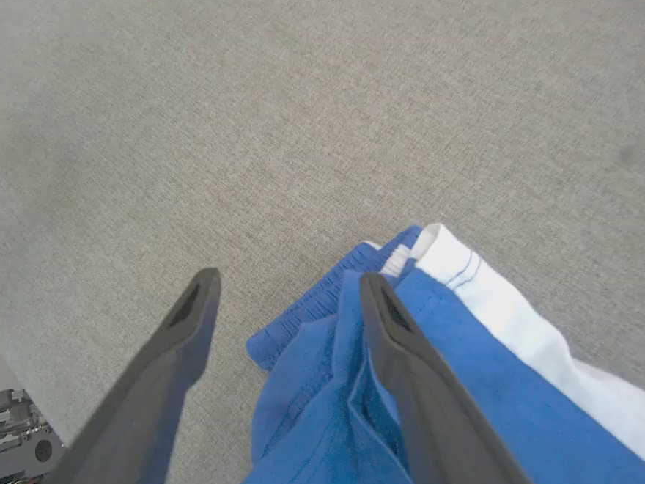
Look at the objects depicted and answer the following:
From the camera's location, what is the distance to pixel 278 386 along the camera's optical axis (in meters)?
0.140

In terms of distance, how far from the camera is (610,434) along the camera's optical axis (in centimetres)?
14.4

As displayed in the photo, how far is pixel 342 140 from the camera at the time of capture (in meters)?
0.214

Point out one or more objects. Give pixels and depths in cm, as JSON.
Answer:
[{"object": "bunched garment", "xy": [467, 365], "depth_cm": 13.9}]

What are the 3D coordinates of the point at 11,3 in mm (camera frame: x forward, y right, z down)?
(309, -302, -235)

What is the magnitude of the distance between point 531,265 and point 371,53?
15.3 cm

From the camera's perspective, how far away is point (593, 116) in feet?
0.681

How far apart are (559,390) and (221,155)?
0.201m

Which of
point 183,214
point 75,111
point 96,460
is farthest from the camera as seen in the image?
point 75,111

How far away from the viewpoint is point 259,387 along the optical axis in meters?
0.183

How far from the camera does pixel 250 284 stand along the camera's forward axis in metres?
0.197

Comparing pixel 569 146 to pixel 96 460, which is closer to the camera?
pixel 96 460

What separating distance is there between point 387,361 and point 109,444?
5.8 cm

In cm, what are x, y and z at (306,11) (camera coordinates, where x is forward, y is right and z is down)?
(24.9, -1.1, -15.8)

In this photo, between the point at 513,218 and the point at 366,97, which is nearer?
the point at 513,218

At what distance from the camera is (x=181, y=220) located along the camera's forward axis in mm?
212

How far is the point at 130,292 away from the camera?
207mm

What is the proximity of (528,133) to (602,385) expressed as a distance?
126mm
